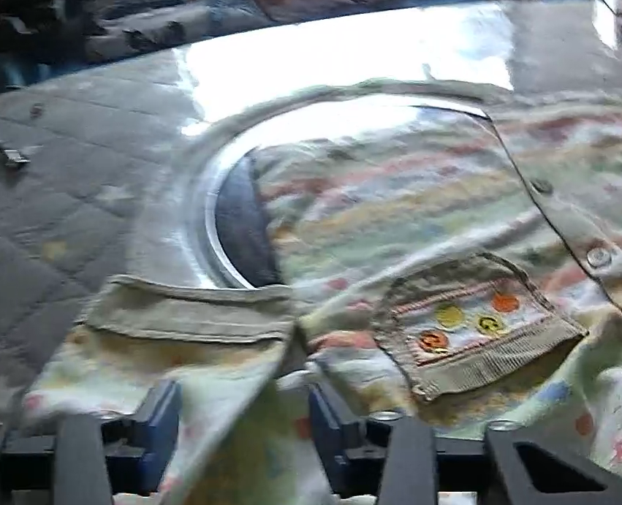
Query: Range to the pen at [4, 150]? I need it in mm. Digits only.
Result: 404
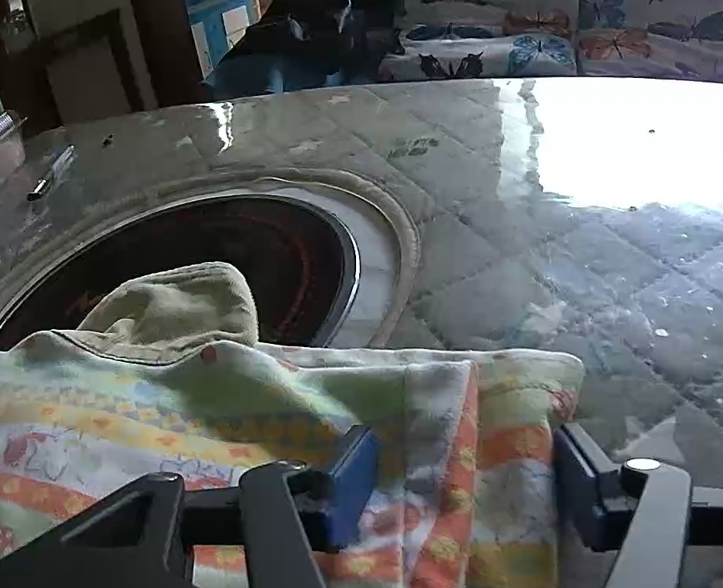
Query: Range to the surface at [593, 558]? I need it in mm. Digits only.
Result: 133
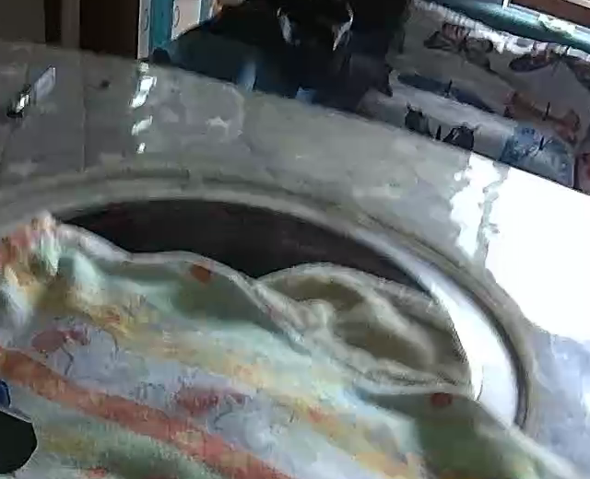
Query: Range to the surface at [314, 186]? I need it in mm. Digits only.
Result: 444
